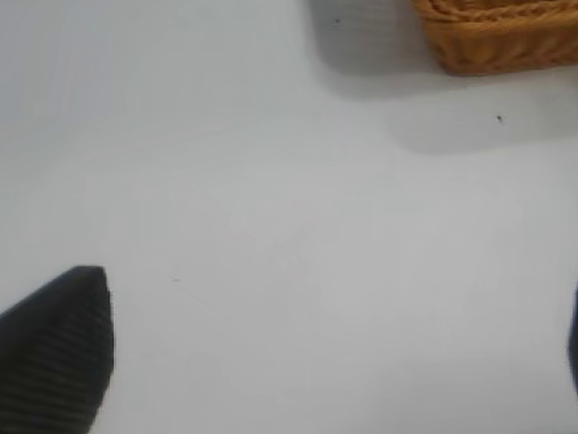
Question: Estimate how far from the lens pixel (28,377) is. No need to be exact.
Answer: About 10 cm

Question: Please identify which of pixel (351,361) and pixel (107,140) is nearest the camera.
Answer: Pixel (351,361)

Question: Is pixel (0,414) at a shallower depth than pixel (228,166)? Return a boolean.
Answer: True

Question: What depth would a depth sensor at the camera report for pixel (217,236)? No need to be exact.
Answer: About 39 cm

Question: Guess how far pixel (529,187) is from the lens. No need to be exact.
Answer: About 39 cm

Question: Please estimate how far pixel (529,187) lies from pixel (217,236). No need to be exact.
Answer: About 18 cm

